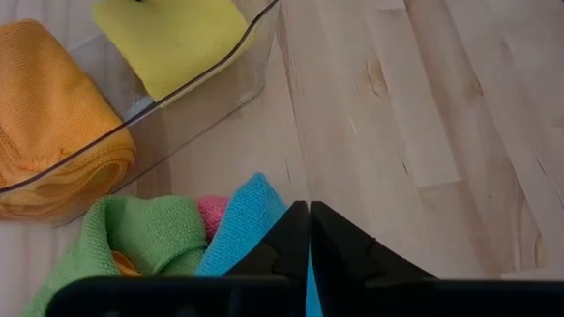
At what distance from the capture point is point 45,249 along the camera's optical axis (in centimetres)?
23.2

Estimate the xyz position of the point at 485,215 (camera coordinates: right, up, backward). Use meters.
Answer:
(0.170, -0.047, -0.257)

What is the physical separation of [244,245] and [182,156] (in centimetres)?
11.6

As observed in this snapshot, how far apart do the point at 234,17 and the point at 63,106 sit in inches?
5.73

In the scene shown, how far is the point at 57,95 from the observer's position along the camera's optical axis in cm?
23.3

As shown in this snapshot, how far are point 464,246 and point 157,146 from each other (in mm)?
265

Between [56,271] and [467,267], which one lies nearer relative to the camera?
[56,271]

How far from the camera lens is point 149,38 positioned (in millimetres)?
240

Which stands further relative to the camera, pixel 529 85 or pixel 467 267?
pixel 529 85

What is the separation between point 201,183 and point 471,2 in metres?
0.334

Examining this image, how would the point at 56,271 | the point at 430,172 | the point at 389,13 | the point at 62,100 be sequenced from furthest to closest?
the point at 389,13, the point at 430,172, the point at 62,100, the point at 56,271

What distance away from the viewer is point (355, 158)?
26.8 centimetres

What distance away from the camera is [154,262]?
19.1 cm

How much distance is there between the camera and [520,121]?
288mm

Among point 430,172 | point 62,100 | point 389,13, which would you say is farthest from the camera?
point 389,13

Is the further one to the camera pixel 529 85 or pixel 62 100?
pixel 529 85

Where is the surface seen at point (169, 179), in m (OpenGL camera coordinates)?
(-0.091, -0.017, -0.254)

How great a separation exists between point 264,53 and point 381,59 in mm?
113

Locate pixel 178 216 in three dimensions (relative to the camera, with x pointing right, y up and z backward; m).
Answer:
(-0.066, -0.037, -0.200)

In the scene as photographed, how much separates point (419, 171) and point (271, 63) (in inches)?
6.50

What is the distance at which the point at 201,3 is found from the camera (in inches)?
9.85

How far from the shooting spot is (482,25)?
32.1 centimetres

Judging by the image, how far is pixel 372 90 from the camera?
11.44 inches
